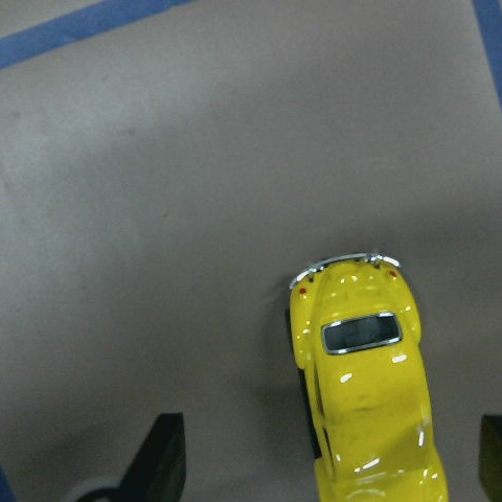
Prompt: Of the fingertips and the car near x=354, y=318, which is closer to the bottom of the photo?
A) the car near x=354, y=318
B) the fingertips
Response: B

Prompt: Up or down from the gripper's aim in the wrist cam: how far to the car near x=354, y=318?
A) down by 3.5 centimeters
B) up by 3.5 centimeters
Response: B

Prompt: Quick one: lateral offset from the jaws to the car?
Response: Right by 0.9 centimeters

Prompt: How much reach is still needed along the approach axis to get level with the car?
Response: 0.8 centimeters

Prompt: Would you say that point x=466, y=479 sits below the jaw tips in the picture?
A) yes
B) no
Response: A

